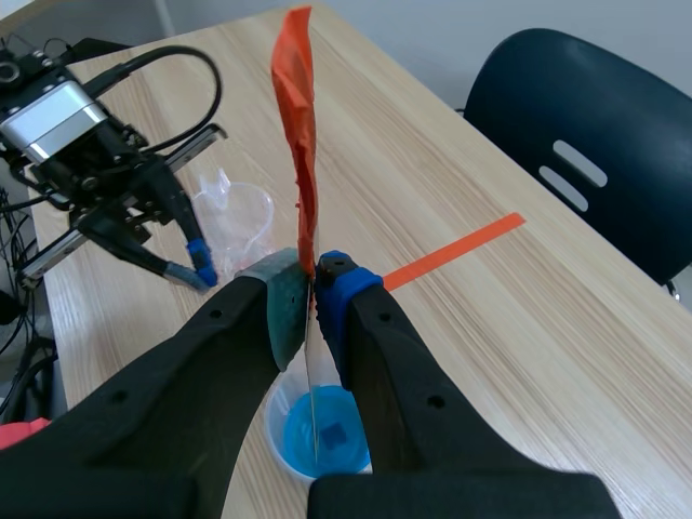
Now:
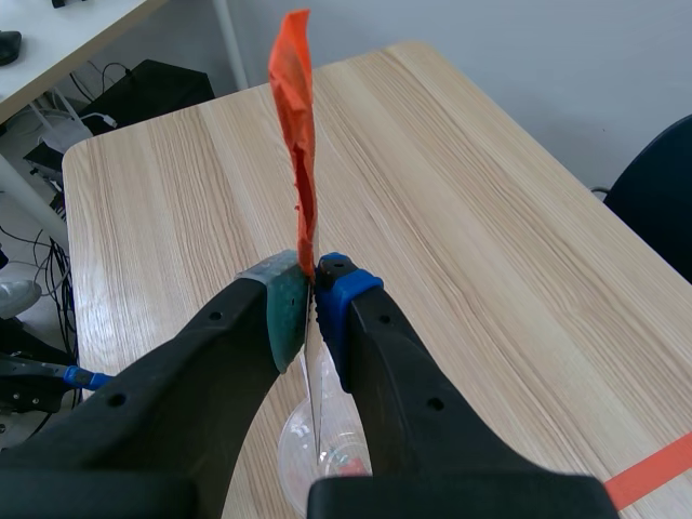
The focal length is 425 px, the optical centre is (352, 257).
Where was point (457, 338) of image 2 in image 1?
[328, 187]
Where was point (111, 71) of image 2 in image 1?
[52, 47]
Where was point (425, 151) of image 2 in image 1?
[315, 74]
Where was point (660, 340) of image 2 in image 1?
[473, 181]
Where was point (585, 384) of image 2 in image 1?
[417, 208]
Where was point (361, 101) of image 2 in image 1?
[267, 42]
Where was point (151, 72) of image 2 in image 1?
[91, 47]
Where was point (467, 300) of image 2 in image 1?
[337, 164]
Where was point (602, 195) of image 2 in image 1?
[461, 113]
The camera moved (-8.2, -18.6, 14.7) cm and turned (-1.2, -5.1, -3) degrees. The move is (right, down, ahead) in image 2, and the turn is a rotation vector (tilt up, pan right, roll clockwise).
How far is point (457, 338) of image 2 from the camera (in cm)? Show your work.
Same point in image 1: (328, 187)
Lens distortion: small
With the camera's turn undone = (328, 187) rotated by (1.2, 5.1, 3) degrees = (370, 178)
Disparity in y = 178 − 338 = -160 px
Pixels from centre = 178 − 257 = -79 px
Depth = (focal length × move down − pixels from centre × move ahead) / disparity = (425 × (-18.6) − (-79) × 14.7) / (-160) = (-7905 − (-1161.3)) / (-160) = -6743.7 / (-160) = 42.1 cm
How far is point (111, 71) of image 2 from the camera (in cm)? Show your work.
Same point in image 1: (52, 47)
Lens distortion: small
With the camera's turn undone = (52, 47) rotated by (1.2, 5.1, 3) degrees = (114, 34)
Disparity in y = 34 − 71 = -37 px
Pixels from centre = 34 − 257 = -223 px
Depth = (focal length × move down − pixels from centre × move ahead) / disparity = (425 × (-18.6) − (-223) × 14.7) / (-37) = (-7905 − (-3278.1)) / (-37) = -4626.9 / (-37) = 125.1 cm
